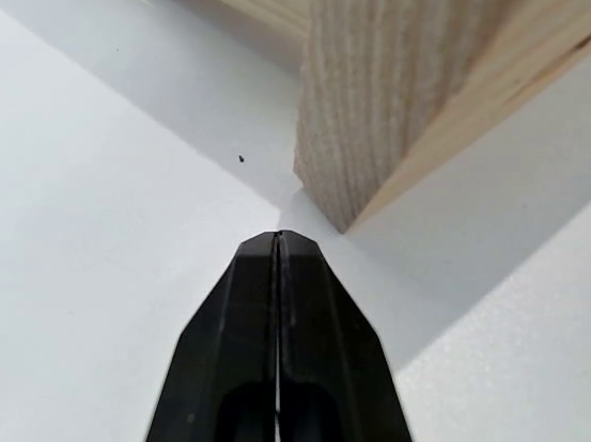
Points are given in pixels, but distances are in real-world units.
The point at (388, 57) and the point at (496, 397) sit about 9.4 centimeters from each other.
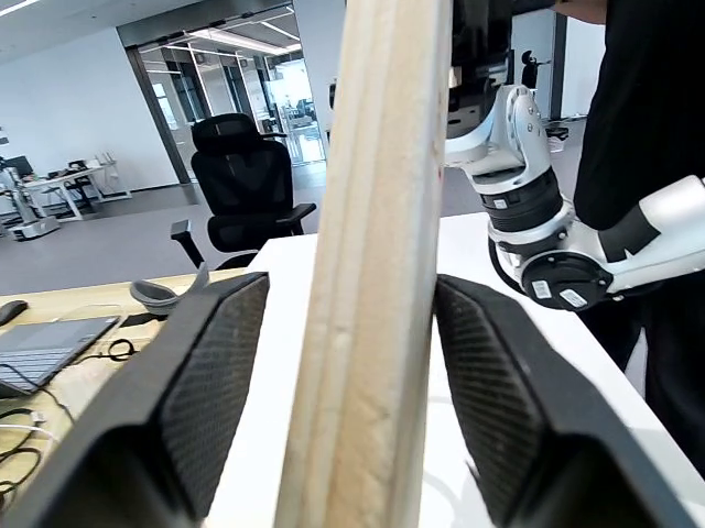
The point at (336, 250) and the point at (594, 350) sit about 53.2 centimeters from each other.
